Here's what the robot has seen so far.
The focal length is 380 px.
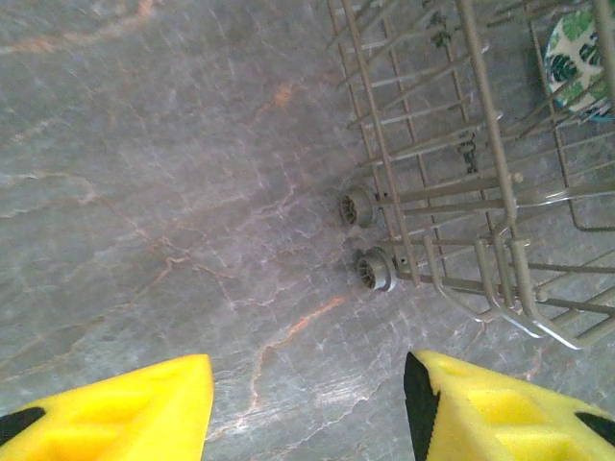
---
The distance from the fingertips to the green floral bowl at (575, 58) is 449 mm.
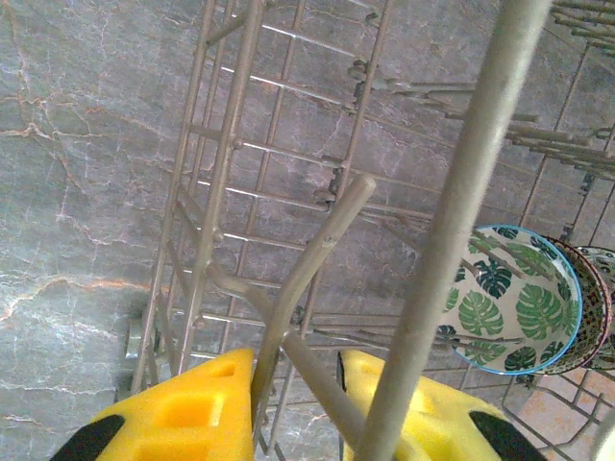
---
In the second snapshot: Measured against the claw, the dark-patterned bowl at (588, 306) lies right.
